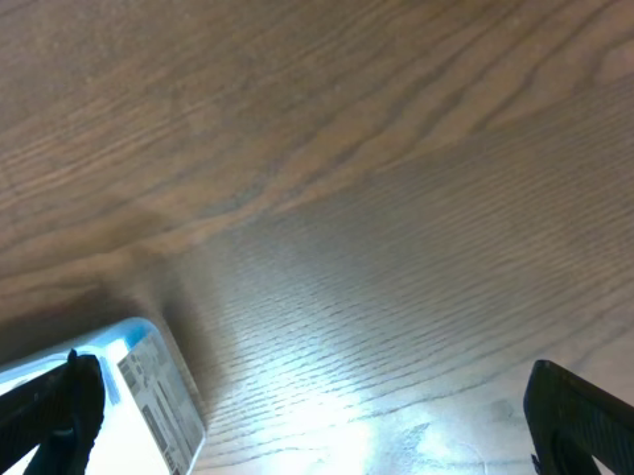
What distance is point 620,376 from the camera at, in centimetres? 29.4
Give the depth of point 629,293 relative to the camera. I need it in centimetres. 28.4
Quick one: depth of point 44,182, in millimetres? 306
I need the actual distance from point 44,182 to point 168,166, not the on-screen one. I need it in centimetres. 9.5
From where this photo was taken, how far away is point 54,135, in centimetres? 29.9
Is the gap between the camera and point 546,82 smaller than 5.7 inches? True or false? false
